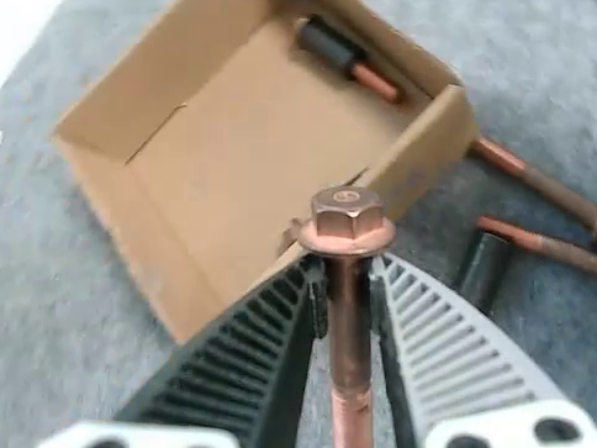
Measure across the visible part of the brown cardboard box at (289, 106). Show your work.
Actual span ≈ 15.9 cm
Edges: (129, 268), (378, 18)
Apparent span = √((378 - 129)² + (268 - 18)²) = 353 px
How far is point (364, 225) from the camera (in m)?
0.117
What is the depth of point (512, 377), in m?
0.085
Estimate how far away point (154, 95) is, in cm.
30.8
